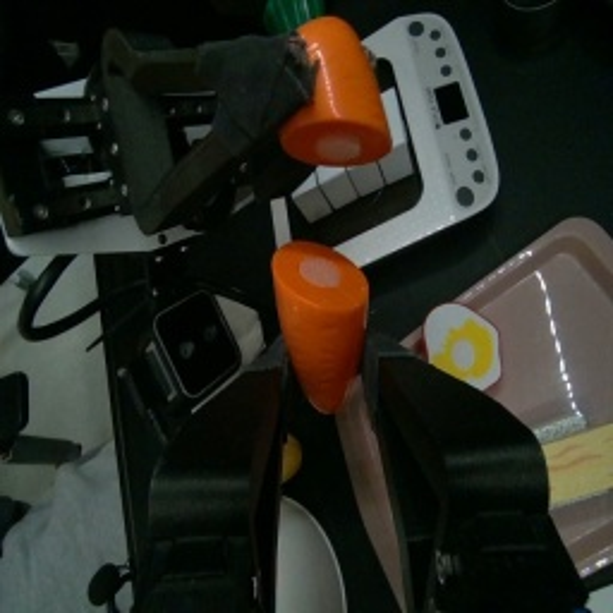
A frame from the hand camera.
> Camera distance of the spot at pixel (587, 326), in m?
0.251 metres.
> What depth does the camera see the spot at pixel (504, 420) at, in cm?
8.0 centimetres.
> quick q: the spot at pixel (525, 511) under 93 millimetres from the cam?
Yes.
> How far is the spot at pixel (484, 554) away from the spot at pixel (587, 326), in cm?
24.1 centimetres.
